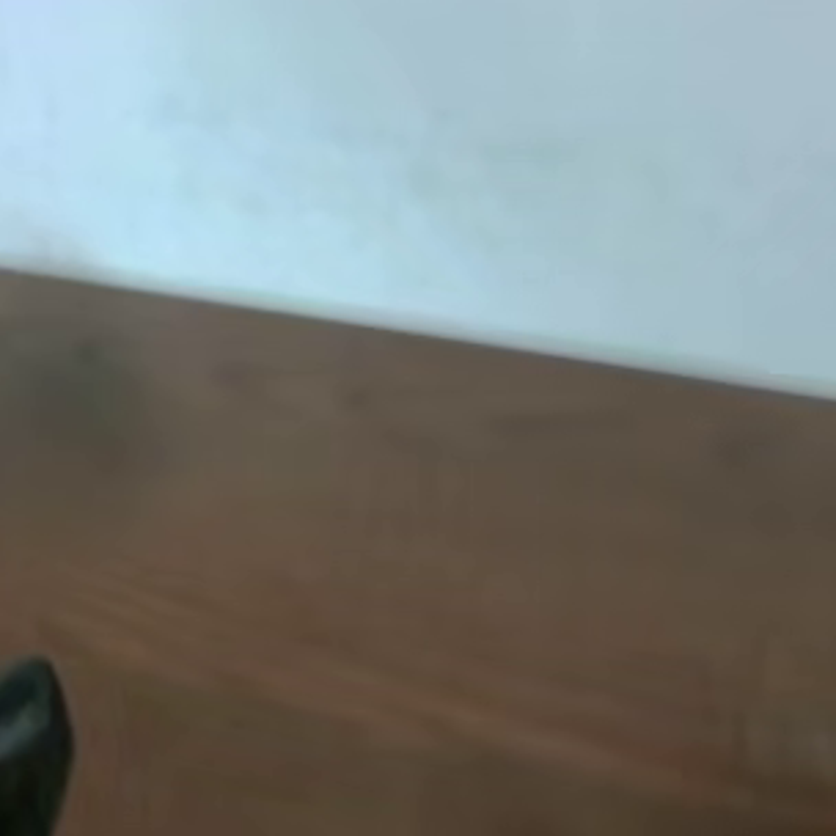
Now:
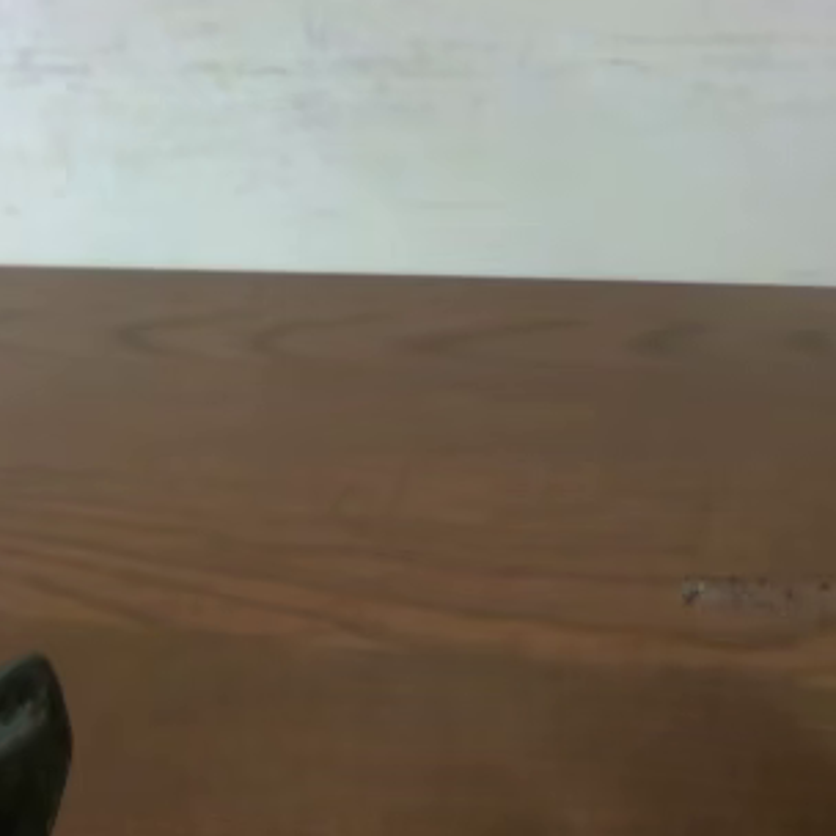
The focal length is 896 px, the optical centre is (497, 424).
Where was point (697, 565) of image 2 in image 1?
[748, 700]
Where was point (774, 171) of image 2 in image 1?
out of view
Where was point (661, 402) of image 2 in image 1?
[730, 519]
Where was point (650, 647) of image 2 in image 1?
[695, 781]
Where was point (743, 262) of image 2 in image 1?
[826, 378]
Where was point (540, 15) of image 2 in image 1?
[660, 123]
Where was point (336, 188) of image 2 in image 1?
[442, 256]
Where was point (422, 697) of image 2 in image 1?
[477, 799]
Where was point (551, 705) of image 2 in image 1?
[596, 827]
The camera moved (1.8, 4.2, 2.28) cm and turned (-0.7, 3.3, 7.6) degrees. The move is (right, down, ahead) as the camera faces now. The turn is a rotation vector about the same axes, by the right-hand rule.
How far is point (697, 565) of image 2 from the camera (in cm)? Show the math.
In image 1: (748, 700)
Lens distortion: small
Corrected for the turn = (748, 700) rotated by (0.7, -3.3, -7.6) degrees = (725, 652)
Shift in y = 652 - 565 = 87 px
Pixels from centre = 652 - 424 = 228 px
Depth = (focal length × move down - pixels from centre × move ahead) / shift = (896 × 4.2 - 228 × 2.28) / 87 = (3763.2 - 519.84) / 87 = 3243.36 / 87 = 37.3 cm
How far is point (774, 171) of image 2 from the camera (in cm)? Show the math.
In image 1: out of view, so can't triangulate
Depth by eye ≈ 56.4 cm
